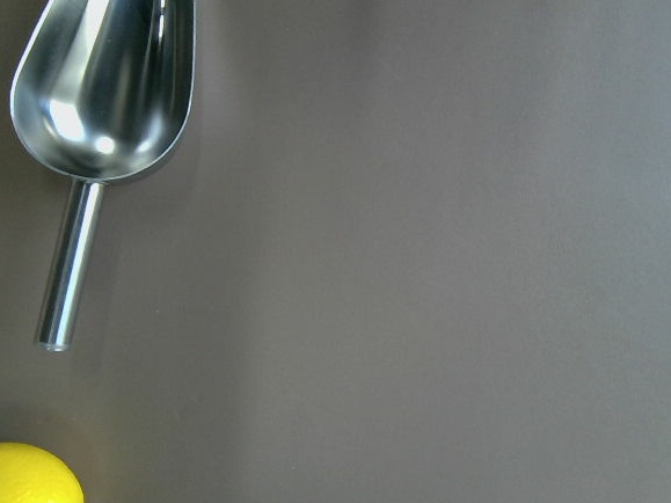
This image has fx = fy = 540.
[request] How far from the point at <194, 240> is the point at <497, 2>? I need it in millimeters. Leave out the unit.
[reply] 239
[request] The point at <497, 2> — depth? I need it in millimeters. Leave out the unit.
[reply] 326
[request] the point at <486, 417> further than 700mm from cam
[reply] no
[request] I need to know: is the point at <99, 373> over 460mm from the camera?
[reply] no
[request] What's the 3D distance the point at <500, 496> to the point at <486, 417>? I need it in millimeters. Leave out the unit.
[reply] 56
